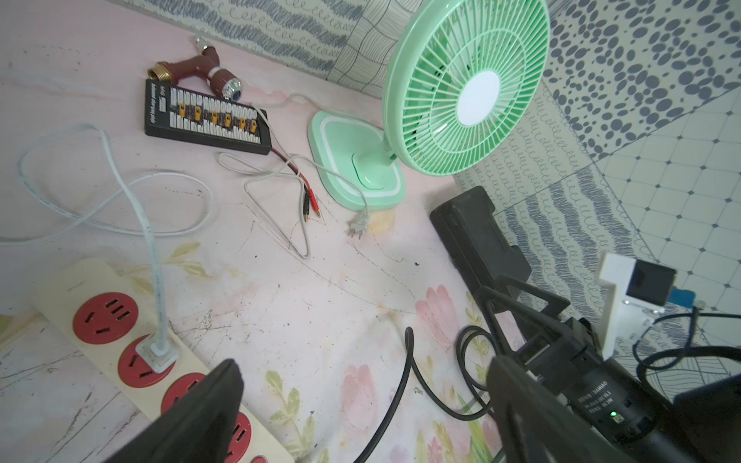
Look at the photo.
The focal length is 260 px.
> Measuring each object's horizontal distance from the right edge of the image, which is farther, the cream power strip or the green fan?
the cream power strip
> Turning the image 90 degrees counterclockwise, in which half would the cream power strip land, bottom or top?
bottom
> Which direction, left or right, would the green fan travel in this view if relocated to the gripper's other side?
left
